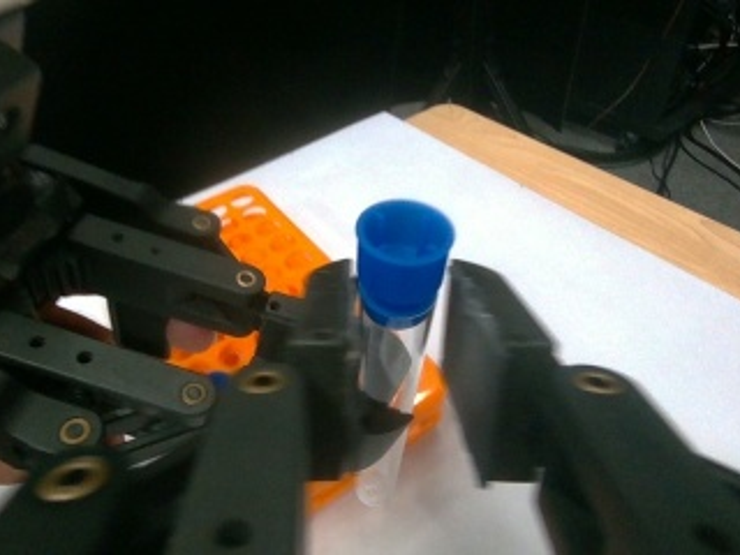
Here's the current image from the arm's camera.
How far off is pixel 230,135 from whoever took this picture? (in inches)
42.0 in
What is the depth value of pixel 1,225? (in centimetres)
11.6 cm
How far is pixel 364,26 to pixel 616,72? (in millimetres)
679 mm
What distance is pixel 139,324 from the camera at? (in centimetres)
14.6 cm
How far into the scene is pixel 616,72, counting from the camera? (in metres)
1.350 m
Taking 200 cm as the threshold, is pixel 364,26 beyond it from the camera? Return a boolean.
false
